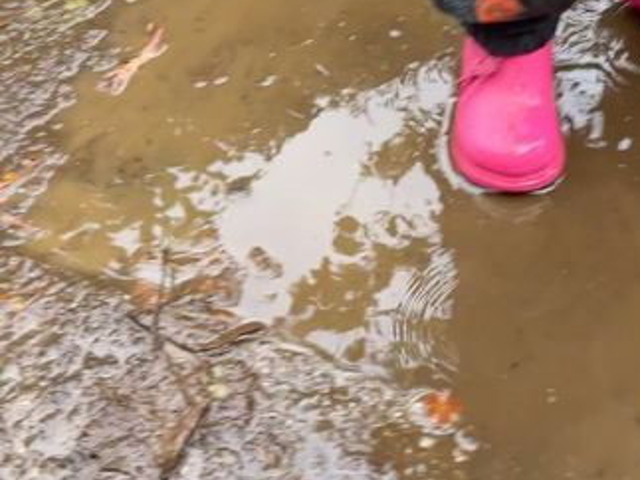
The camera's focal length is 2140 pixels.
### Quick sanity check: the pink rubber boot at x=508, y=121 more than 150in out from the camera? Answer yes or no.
No.

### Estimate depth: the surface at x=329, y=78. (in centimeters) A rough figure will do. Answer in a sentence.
Looking through the camera, the surface at x=329, y=78 is about 166cm away.

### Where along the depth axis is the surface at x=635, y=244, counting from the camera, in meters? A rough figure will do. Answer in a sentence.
The camera is separated from the surface at x=635, y=244 by 1.50m.

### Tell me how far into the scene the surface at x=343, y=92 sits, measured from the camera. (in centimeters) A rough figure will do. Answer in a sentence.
The surface at x=343, y=92 is at a depth of 165cm.

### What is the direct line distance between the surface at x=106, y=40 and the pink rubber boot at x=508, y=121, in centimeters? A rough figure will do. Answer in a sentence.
The vector from the surface at x=106, y=40 to the pink rubber boot at x=508, y=121 has a length of 36cm.

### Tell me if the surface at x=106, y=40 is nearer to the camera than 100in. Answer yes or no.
Yes.

